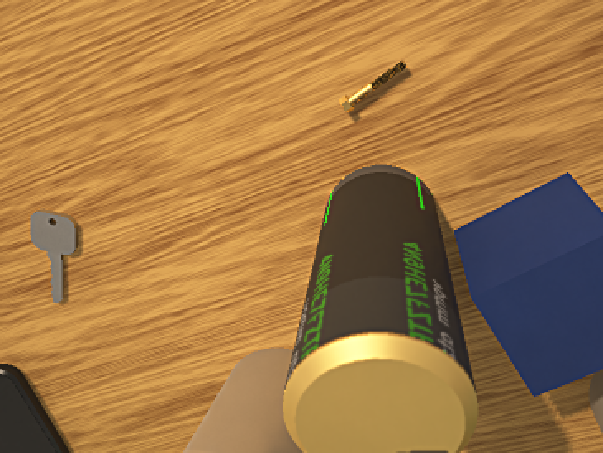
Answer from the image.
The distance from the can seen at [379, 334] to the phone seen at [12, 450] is 318 mm.
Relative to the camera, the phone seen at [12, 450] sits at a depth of 358 mm.
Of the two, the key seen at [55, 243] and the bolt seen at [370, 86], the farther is the key.
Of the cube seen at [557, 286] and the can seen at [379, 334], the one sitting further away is the cube.
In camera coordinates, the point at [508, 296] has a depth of 206 mm.
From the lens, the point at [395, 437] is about 144 mm away.
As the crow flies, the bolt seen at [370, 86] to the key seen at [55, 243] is 179 mm.
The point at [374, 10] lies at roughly 222 mm from the camera.
